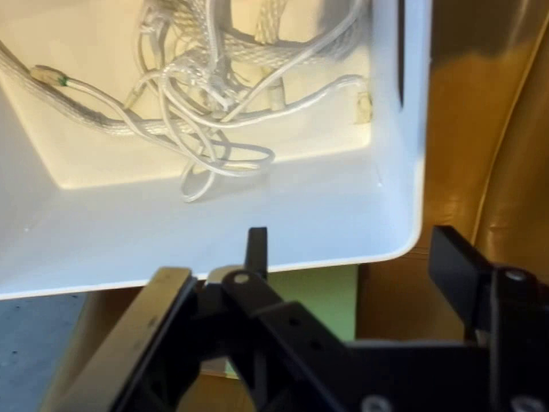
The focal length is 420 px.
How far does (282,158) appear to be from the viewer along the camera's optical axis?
43.2cm

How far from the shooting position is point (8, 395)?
0.51 metres

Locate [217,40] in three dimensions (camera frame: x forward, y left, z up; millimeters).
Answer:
(369, 50, 145)

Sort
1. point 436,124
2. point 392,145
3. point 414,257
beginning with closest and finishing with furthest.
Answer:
point 392,145 < point 436,124 < point 414,257

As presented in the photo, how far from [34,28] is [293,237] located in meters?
0.31

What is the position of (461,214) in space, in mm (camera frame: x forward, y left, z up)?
(439, -197, -9)

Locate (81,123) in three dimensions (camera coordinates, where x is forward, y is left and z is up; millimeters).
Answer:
(435, 199, 85)

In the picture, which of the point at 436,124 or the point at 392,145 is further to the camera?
the point at 436,124

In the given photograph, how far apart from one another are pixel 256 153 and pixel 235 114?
0.04 metres

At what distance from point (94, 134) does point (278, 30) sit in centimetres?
22.5

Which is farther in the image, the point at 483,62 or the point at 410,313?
the point at 410,313

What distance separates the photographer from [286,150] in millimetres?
430

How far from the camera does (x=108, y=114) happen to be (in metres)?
0.43

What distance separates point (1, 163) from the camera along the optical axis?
0.41m

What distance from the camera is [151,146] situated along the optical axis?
44.7cm

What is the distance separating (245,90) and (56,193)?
0.792 feet

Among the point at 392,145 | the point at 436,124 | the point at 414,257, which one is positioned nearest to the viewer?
the point at 392,145

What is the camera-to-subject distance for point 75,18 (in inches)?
15.09

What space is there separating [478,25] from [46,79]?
15.66 inches

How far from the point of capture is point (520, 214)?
43.0 cm

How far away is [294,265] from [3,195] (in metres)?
0.29

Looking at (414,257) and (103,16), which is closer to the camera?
(103,16)

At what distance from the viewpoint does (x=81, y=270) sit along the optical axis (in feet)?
1.17
